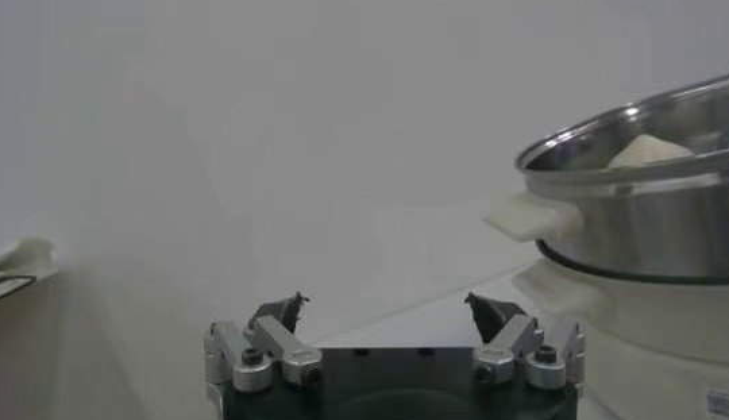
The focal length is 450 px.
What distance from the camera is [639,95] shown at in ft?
2.180

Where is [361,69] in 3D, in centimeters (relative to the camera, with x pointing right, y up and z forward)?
(-0.5, 20.3, 64.0)

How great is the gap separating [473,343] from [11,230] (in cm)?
69.6

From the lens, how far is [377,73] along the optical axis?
64.2 cm

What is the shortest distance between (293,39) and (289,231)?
282mm

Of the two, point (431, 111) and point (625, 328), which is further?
point (431, 111)

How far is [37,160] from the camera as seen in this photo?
646 mm

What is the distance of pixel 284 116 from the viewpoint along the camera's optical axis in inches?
25.54

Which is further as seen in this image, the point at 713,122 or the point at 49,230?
the point at 49,230

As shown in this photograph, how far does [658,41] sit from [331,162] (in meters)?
0.517

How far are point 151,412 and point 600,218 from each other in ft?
2.526

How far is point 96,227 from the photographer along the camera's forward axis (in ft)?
2.207

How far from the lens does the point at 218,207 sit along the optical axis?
0.674 meters

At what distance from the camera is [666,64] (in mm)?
656

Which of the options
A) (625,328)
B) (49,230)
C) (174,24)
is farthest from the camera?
(49,230)

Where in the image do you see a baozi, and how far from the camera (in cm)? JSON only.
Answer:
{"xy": [648, 151], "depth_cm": 39.1}

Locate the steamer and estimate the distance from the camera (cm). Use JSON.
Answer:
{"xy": [678, 207], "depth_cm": 24.6}

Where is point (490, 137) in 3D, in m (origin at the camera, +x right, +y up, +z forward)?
(0.190, 0.110, 0.669)

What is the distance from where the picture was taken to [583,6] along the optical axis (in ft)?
2.086
